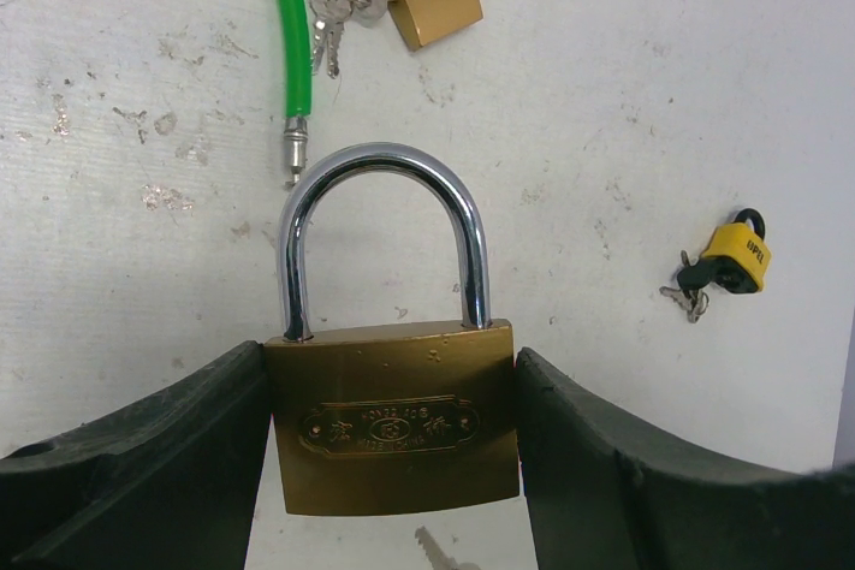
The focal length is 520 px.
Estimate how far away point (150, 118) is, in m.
0.223
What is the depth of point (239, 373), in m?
0.117
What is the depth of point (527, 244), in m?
0.324
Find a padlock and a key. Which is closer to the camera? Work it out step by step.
Padlock: at (391, 391), depth ≈ 13.0 cm
Key: at (434, 553), depth ≈ 31.5 cm
Comparison: 13.0 < 31.5
Answer: padlock
